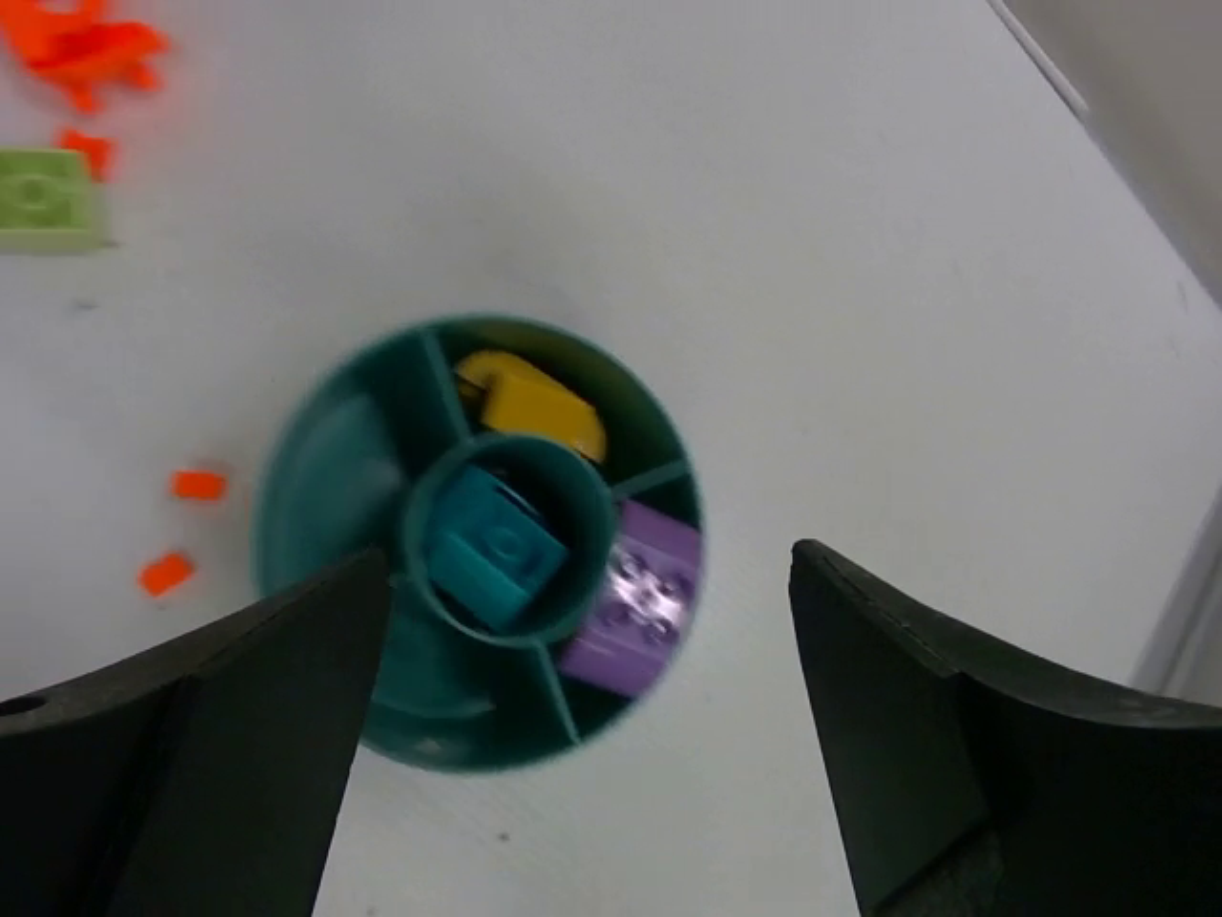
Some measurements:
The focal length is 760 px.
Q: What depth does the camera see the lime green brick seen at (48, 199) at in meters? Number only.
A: 0.272
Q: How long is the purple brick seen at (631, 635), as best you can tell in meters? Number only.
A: 0.059
